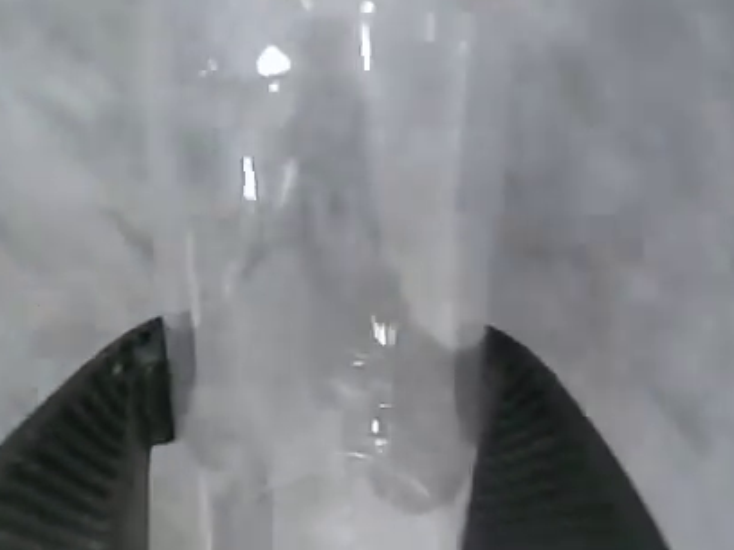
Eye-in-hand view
In camera coordinates, the spot at (x=659, y=408) has a depth of 15.6 cm.
In camera coordinates, the capless bottle at (x=325, y=181) has a depth of 12.2 cm.
In camera coordinates, the spot at (x=565, y=401) has a depth of 11.3 cm.
In camera coordinates, the spot at (x=96, y=495) has a depth of 9.3 cm.
In camera coordinates, the spot at (x=550, y=58) has a depth of 12.3 cm.
In camera coordinates, the spot at (x=145, y=403) has a depth of 11.4 cm.
The spot at (x=247, y=143) lies at roughly 11.9 cm from the camera.
